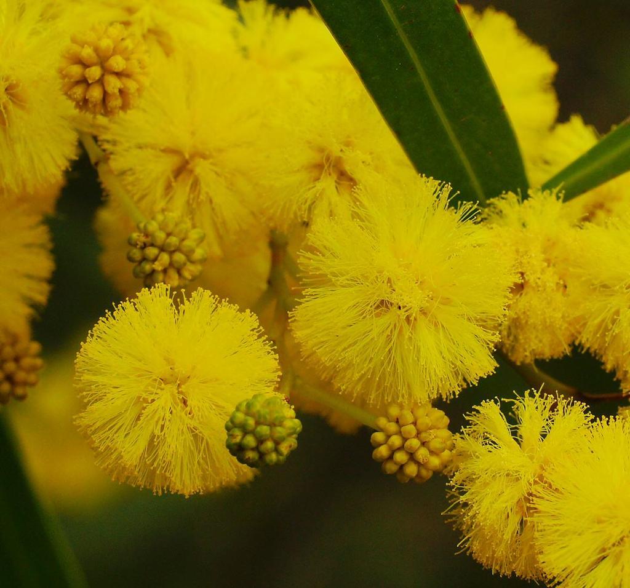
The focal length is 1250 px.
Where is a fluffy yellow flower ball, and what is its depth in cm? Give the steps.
Position in the image: (401, 296)
Opposite edges: (367, 400), (439, 183)
Size in the image = √((439 - 367)² + (400 - 183)²) = 229 px
Real size ≈ 1.0 cm
Depth = focal length × real size / size in the image = 1250 × 1.0 / 229 = 5.5 cm
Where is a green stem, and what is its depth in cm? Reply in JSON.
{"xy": [109, 178], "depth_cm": 6.2}
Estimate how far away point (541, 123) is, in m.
0.071
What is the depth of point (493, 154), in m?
0.063
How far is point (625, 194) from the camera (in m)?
0.066
